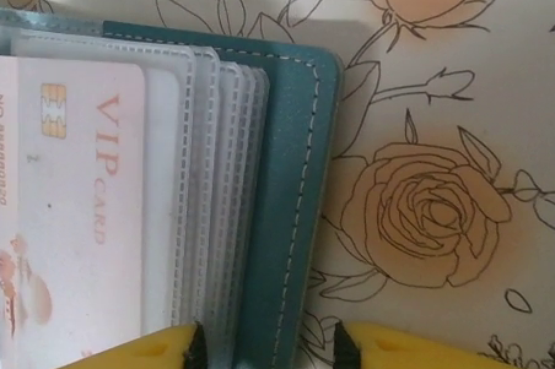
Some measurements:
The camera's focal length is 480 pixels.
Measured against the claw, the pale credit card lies left.
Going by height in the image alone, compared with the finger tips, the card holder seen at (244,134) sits higher.
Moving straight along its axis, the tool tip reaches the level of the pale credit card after 2.2 cm.
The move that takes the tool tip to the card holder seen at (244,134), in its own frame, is 0.5 cm left, 3.9 cm up and 1.2 cm forward.
